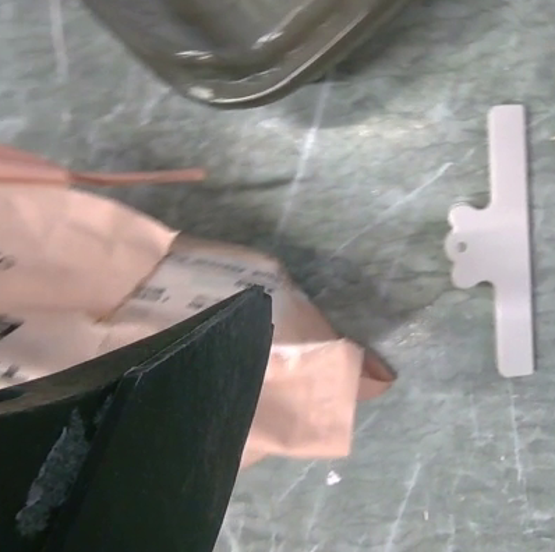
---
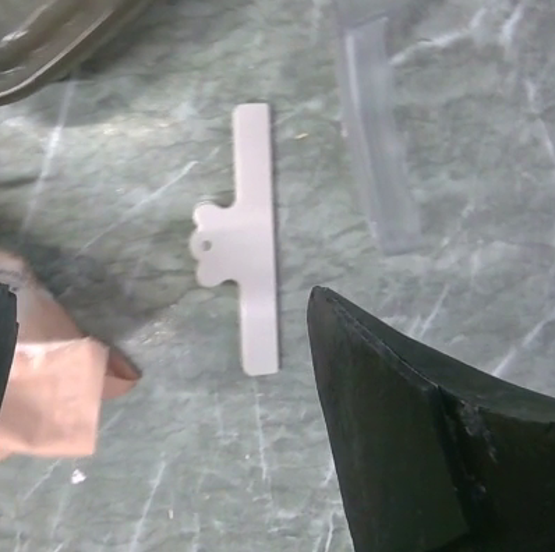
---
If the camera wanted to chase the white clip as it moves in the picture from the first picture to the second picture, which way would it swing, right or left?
left
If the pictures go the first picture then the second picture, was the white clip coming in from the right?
yes
